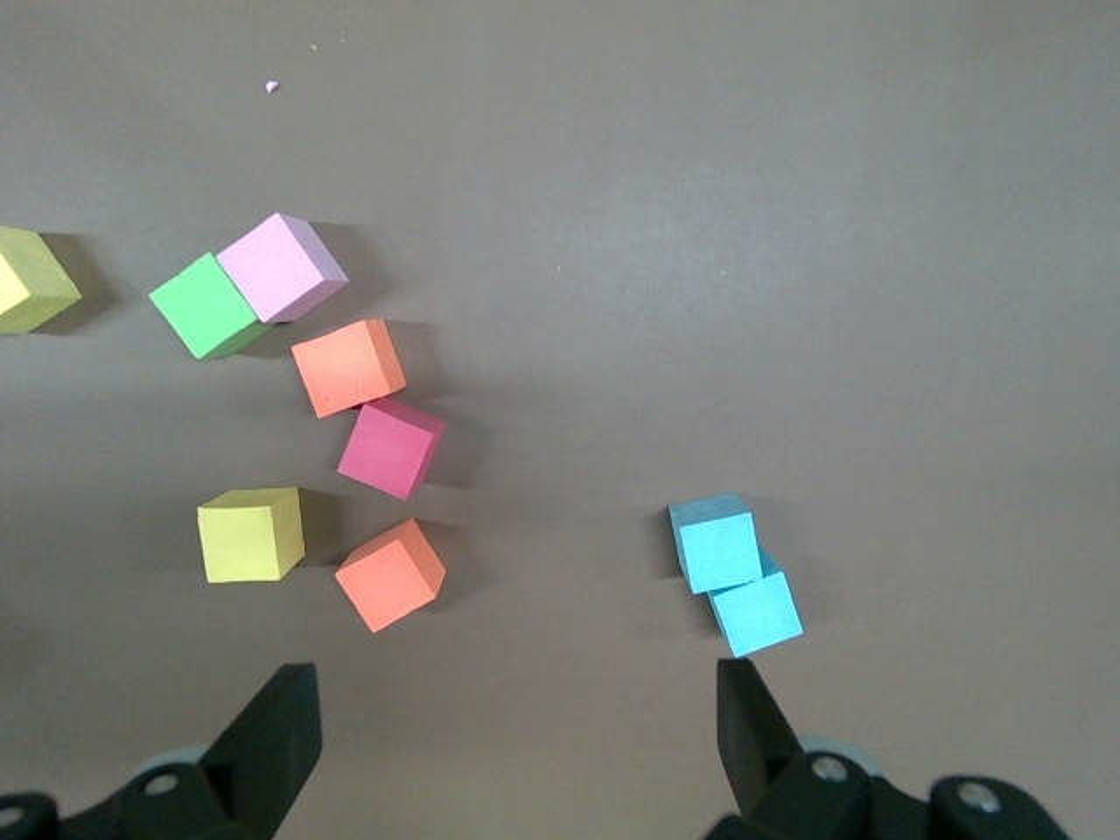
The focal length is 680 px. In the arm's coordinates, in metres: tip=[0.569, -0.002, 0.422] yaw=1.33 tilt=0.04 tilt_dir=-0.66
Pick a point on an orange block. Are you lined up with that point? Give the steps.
Orange block: pixel (347, 366)
Going straight down, the gripper lands at: (555, 415)
Gap right in the picture ≈ -0.157 m
Gap up in the picture ≈ 0.049 m
Picture right, in the arm's axes = (cos(yaw), sin(yaw)) = (cos(1.33), sin(1.33)) = (0.238, 0.971)
Picture up, in the arm's axes = (-sin(yaw), cos(yaw)) = (-0.971, 0.238)
Move = gap right · picture right + gap up · picture up = -0.157 · (0.238, 0.971) + 0.049 · (-0.971, 0.238) = (-0.085, -0.141) m
Target = tip + move = (0.569, -0.002) + (-0.085, -0.141) = (0.484, -0.143) m
Distance to move = √((-0.085)² + (-0.141)²) = 0.165 m
Lined up (within 0.02 m)? 0.165 ≥ 0.02, so no
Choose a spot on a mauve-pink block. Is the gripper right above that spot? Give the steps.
Mauve-pink block: pixel (282, 266)
Going straight down, the gripper lands at: (555, 415)
Gap right in the picture ≈ -0.201 m
Gap up in the picture ≈ 0.125 m
Picture right, in the arm's axes = (cos(yaw), sin(yaw)) = (cos(1.33), sin(1.33)) = (0.238, 0.971)
Picture up, in the arm's axes = (-sin(yaw), cos(yaw)) = (-0.971, 0.238)
Move = gap right · picture right + gap up · picture up = -0.201 · (0.238, 0.971) + 0.125 · (-0.971, 0.238) = (-0.169, -0.165) m
Target = tip + move = (0.569, -0.002) + (-0.169, -0.165) = (0.400, -0.167) m
Distance to move = √((-0.169)² + (-0.165)²) = 0.236 m
Lined up (within 0.02 m)? 0.236 ≥ 0.02, so no
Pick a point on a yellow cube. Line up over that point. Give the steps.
Yellow cube: pixel (251, 529)
Going straight down, the gripper lands at: (555, 415)
Gap right in the picture ≈ -0.243 m
Gap up in the picture ≈ -0.079 m
Picture right, in the arm's axes = (cos(yaw), sin(yaw)) = (cos(1.33), sin(1.33)) = (0.238, 0.971)
Picture up, in the arm's axes = (-sin(yaw), cos(yaw)) = (-0.971, 0.238)
Move = gap right · picture right + gap up · picture up = -0.243 · (0.238, 0.971) + (-0.079) · (-0.971, 0.238) = (0.019, -0.255) m
Target = tip + move = (0.569, -0.002) + (0.019, -0.255) = (0.588, -0.257) m
Distance to move = √(0.019² + (-0.255)²) = 0.256 m
Lined up to begin with (within 0.02 m)? 0.256 ≥ 0.02, so no
